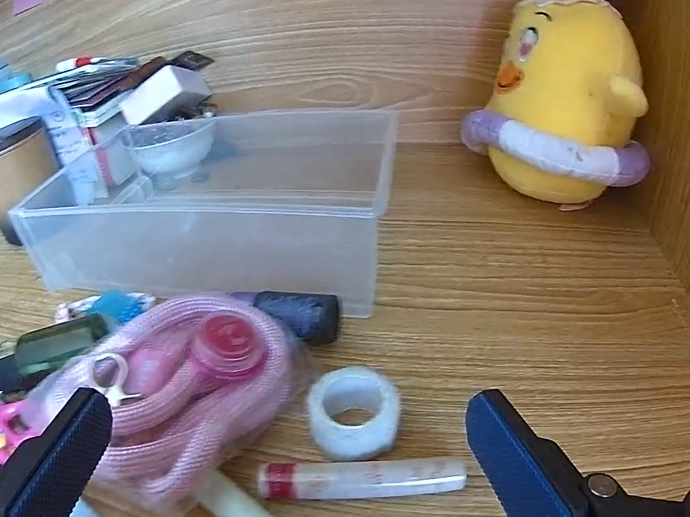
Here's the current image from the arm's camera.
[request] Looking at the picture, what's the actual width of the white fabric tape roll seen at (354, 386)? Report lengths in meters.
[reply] roughly 0.04 meters
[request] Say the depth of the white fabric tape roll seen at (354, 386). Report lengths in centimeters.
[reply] roughly 18 centimeters
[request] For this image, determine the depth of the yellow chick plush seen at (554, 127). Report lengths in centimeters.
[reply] roughly 24 centimeters
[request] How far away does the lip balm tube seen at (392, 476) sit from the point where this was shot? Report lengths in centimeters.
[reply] roughly 15 centimeters
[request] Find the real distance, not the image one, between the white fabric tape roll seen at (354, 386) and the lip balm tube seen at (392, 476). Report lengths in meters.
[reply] roughly 0.04 meters
